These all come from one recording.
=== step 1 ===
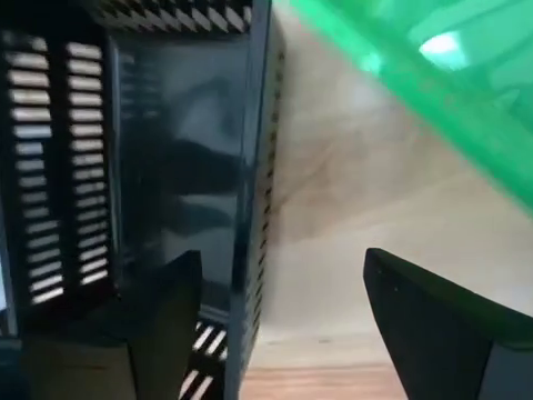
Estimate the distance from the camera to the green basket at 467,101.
113 mm

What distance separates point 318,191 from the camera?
142 mm

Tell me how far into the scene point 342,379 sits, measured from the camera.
156 mm

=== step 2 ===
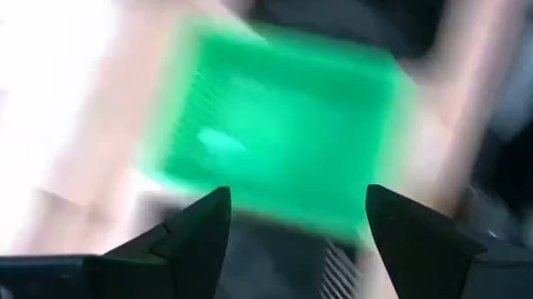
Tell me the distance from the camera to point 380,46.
293 mm

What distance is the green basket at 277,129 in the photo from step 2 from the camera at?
258 mm

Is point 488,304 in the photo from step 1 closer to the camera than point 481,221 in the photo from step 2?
yes

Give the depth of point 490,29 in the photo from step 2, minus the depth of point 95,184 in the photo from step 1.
132 mm

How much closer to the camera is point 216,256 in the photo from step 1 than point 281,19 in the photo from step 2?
140 mm

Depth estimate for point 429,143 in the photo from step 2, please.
288 mm

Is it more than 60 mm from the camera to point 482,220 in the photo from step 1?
yes

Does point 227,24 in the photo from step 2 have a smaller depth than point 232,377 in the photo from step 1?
no

